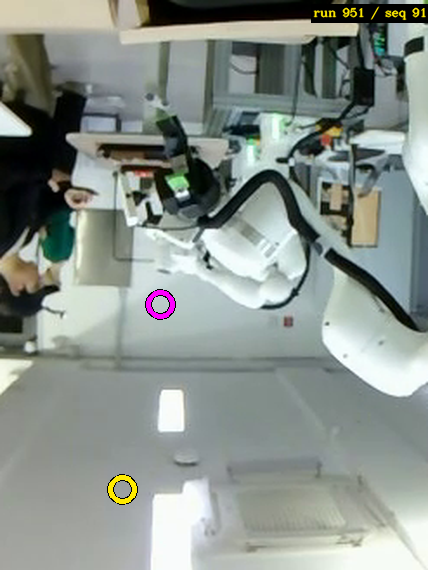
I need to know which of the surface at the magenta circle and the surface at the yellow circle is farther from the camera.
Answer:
surface at the magenta circle
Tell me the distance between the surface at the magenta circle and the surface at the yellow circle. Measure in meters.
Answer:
2.80
